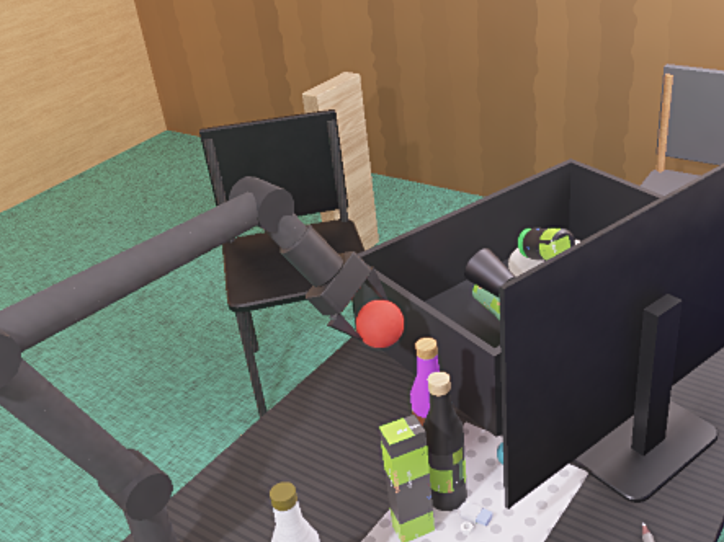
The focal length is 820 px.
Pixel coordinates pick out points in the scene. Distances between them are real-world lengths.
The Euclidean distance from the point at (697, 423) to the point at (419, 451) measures 503 mm.
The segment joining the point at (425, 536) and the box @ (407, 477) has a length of 128 mm.
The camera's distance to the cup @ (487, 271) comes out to 1458 mm.
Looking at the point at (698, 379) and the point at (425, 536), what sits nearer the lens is the point at (425, 536).
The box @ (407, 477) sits 1115 mm from the camera.
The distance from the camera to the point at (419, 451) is 1099 mm.
